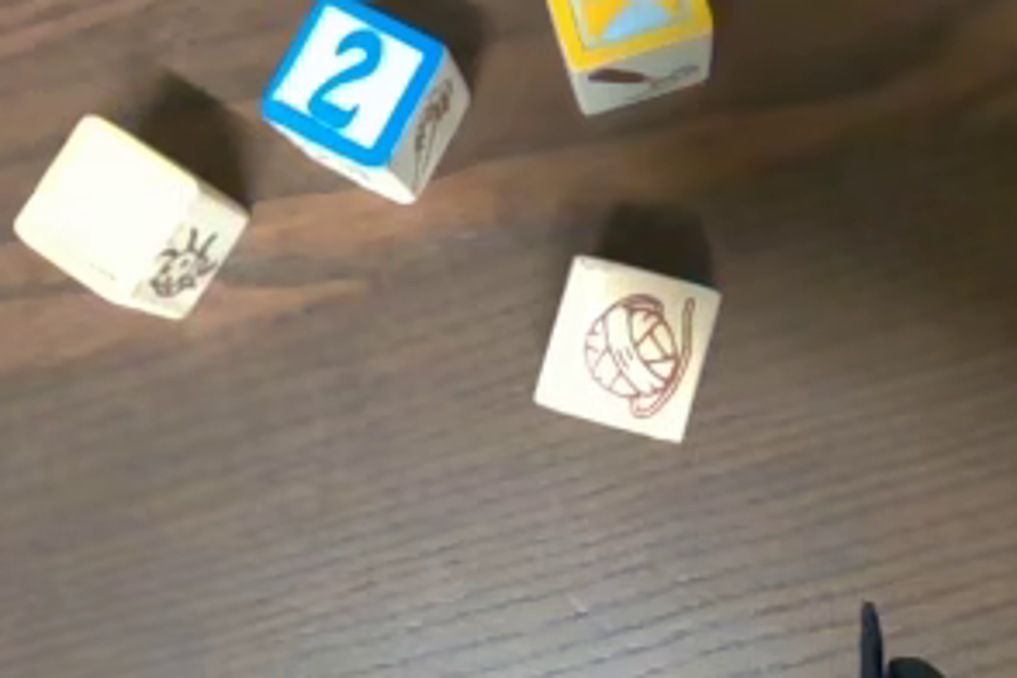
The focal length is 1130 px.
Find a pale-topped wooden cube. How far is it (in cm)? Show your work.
Position in the image: (122, 219)
Edge pixels: (50, 173), (213, 278)
Size in the image = sqrt((213 - 50)**2 + (278 - 173)**2) = 194 px
Real size ~ 3.9 cm
Distance from the camera = focal length * real size / size in the image = 1130 * 3.9 / 194 = 22.7 cm
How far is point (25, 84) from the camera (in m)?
0.267
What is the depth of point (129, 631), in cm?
25.3
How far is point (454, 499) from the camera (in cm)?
25.0
